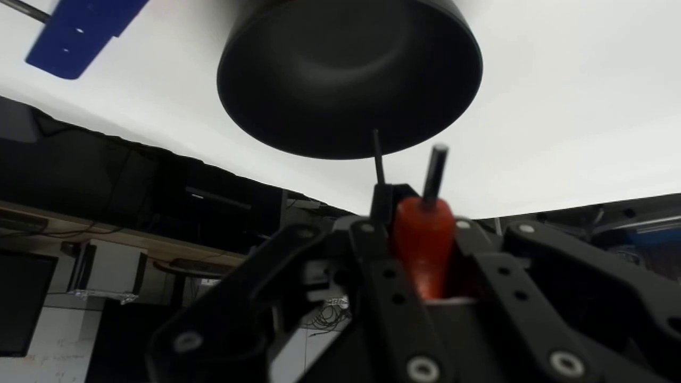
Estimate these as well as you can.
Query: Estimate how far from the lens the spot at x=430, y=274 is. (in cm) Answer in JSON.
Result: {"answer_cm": 12}
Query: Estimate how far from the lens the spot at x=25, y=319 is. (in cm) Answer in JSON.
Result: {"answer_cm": 130}
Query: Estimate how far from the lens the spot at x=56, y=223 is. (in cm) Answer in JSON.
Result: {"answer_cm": 123}
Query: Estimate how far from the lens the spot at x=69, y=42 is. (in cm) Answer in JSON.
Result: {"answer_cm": 21}
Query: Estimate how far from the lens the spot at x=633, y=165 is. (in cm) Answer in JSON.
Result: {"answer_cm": 49}
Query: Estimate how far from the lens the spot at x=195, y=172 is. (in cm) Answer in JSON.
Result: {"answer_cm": 155}
